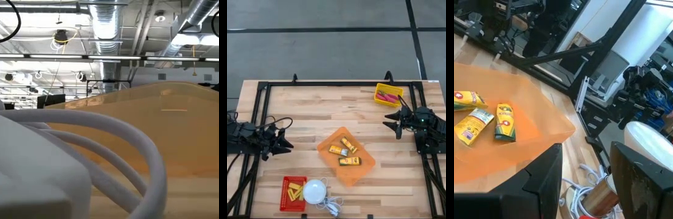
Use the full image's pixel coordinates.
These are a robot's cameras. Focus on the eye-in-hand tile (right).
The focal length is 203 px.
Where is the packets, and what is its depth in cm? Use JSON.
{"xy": [479, 115], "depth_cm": 34.0}
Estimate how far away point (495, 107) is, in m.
0.425
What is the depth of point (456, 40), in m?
0.589
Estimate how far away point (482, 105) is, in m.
0.377
